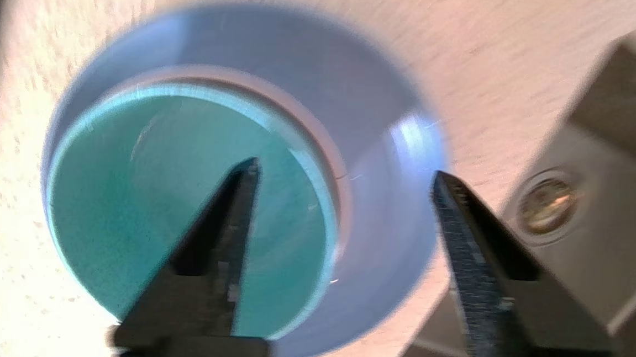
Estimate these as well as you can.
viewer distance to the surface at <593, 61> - 21.6 centimetres.
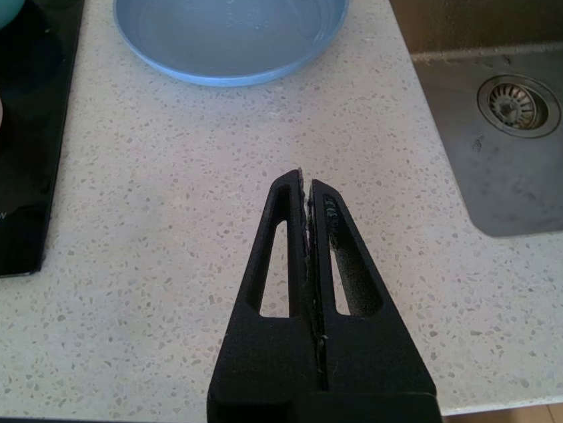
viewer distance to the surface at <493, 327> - 27.6 centimetres.
